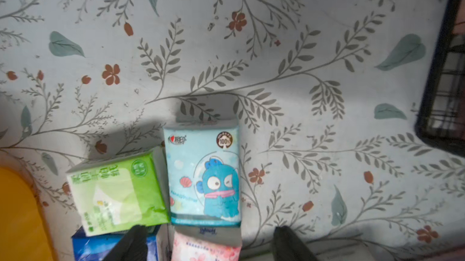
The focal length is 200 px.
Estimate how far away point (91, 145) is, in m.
0.182
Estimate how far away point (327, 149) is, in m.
0.163
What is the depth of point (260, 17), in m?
0.152
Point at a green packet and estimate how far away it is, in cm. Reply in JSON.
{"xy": [119, 193], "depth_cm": 15.7}
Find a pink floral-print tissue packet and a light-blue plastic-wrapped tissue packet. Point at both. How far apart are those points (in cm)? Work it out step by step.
Pink floral-print tissue packet: at (206, 249), depth ~ 15.9 cm
Light-blue plastic-wrapped tissue packet: at (201, 147), depth ~ 14.5 cm
Offset across the image ~ 7.6 cm
Depth offset = 15.9 - 14.5 = 1.4 cm
Distance = sqrt(offset across the image**2 + depth offset**2) = sqrt(7.6**2 + 1.4**2) = 7.7 cm
